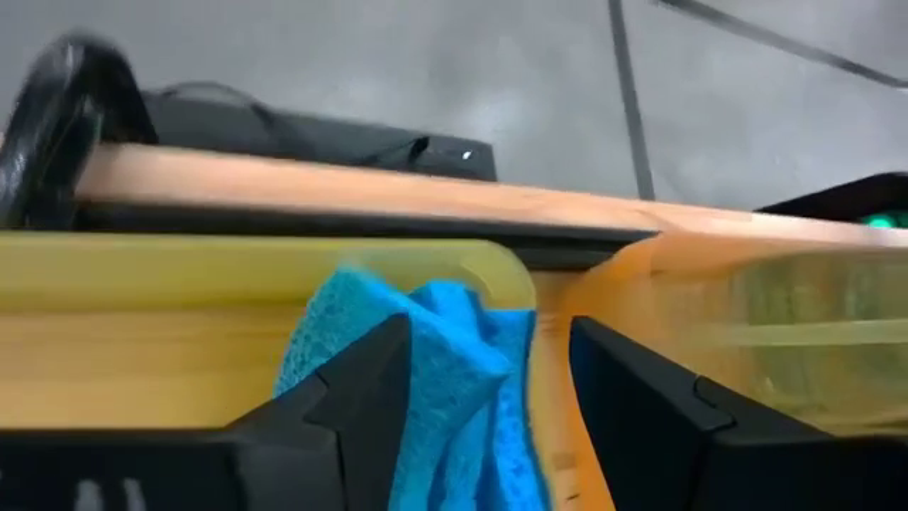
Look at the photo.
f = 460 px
> left or right to line up w/ the blue sponge at (427, 375)?
left
